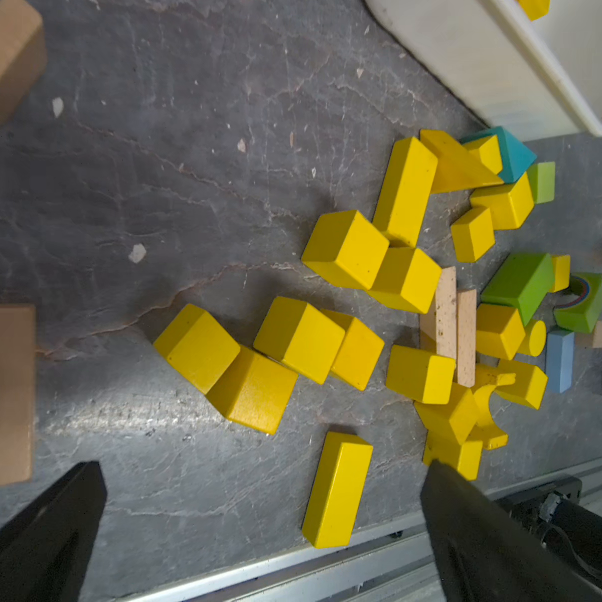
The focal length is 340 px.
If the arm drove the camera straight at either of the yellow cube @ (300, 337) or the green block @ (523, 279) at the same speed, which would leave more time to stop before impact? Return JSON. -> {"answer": "the green block"}
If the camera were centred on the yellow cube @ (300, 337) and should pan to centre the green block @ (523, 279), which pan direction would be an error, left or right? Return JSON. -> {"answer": "left"}
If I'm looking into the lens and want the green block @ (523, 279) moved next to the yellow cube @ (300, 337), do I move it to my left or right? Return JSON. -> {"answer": "right"}
